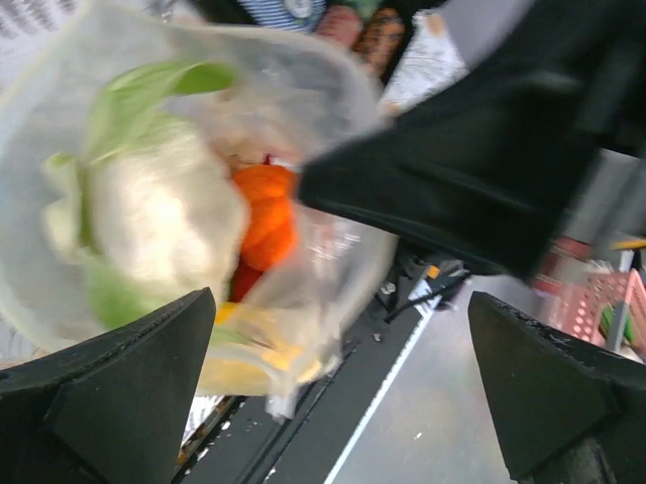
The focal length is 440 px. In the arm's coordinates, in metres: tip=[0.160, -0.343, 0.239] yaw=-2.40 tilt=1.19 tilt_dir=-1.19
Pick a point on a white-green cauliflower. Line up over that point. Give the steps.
White-green cauliflower: pixel (158, 202)
Going straight down, the gripper lands at: (141, 313)
Offset right in the image ≈ -0.040 m (as if seen from straight overhead; perspective puts the point's pixel right of the landing spot)
Offset up in the image ≈ 0.044 m
Image right, in the arm's axes = (cos(yaw), sin(yaw)) = (cos(-2.40), sin(-2.40)) = (-0.737, -0.675)
Image up, in the arm's axes = (-sin(yaw), cos(yaw)) = (0.675, -0.737)
Move = offset right × image right + offset up × image up = -0.040 × (-0.737, -0.675) + 0.044 × (0.675, -0.737) = (0.059, -0.005) m
Target = tip + move = (0.160, -0.343) + (0.059, -0.005) = (0.219, -0.348) m
Distance to move = √(0.059² + (-0.005)²) = 0.059 m
Lined up before moving (within 0.02 m)? 0.059 ≥ 0.02, so no
